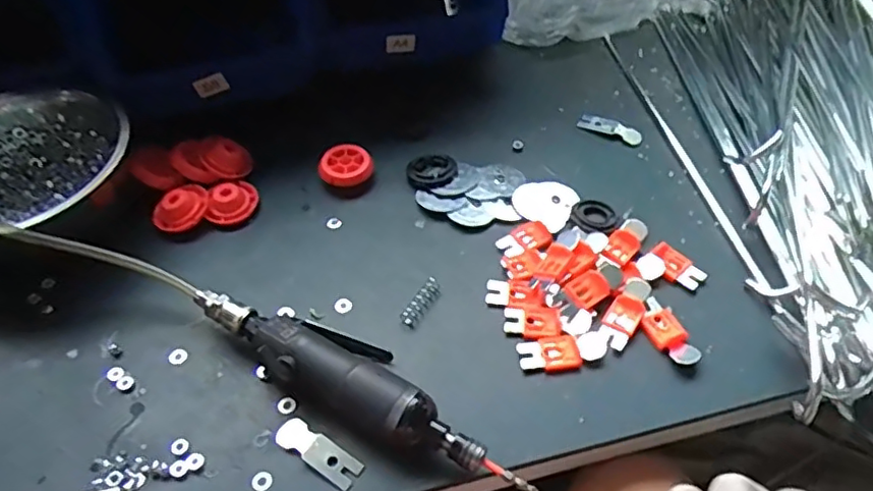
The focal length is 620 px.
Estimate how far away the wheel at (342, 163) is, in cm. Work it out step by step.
Opposite edges: (317, 165), (374, 165)
True size ≈ 5.3 cm
Apparent size = 374 - 317 = 57 px
Distance = focal length × true size / apparent size = 620 × 5.3 / 57 = 57.6 cm
